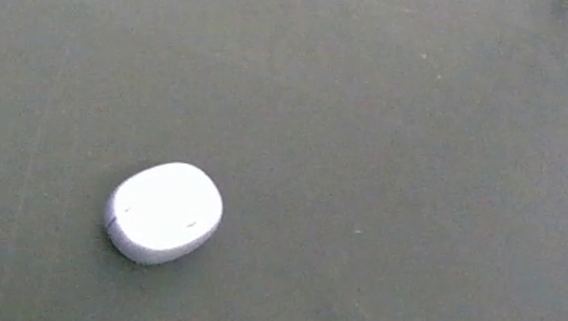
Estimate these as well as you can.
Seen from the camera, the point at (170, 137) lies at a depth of fifteen inches.
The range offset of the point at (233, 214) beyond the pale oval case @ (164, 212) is two inches.
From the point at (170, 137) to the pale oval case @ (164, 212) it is three inches.
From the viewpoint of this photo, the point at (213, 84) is sixteen inches away.
